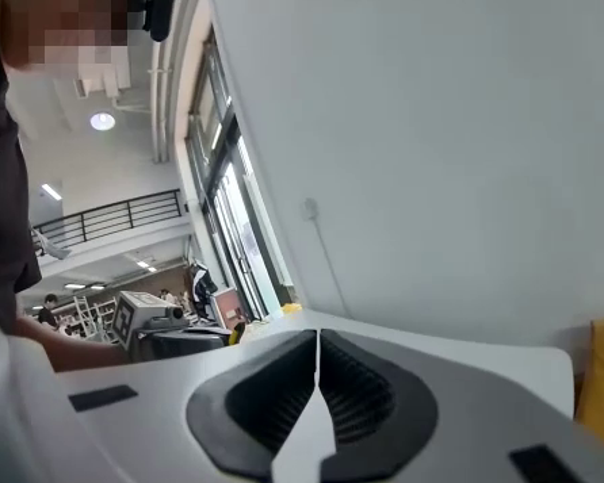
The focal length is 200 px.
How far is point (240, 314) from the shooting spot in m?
3.703

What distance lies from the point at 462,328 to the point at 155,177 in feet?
21.857

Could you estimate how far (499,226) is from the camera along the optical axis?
14.87 inches

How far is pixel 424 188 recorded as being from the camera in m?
0.513

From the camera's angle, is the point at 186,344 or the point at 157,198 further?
the point at 157,198

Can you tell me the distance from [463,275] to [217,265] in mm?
4548

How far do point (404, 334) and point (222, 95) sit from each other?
2969 mm

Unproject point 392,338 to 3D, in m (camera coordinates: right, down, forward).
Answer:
(0.266, 0.298, 0.553)

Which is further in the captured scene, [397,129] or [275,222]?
[275,222]

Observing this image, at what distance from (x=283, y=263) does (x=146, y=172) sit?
5332 millimetres

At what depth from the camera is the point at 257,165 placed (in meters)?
1.225

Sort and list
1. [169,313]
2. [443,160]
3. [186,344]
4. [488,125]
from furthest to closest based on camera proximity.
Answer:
[443,160]
[488,125]
[169,313]
[186,344]

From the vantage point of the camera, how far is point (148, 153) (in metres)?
4.791

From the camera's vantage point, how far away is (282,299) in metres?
2.193

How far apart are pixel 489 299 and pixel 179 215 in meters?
6.189

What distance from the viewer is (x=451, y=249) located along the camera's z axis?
498mm

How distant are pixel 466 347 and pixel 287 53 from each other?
129.6 cm

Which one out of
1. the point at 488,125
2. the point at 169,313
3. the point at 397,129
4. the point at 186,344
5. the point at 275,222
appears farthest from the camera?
the point at 275,222

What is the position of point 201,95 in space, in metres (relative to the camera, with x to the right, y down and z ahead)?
(-2.024, -2.816, 3.231)

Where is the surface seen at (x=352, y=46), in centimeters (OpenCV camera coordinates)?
(16.5, -66.7, 51.1)

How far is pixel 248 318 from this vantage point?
12.210 feet

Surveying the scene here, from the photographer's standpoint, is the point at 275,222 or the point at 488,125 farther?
the point at 275,222

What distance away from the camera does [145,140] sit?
4.639 meters
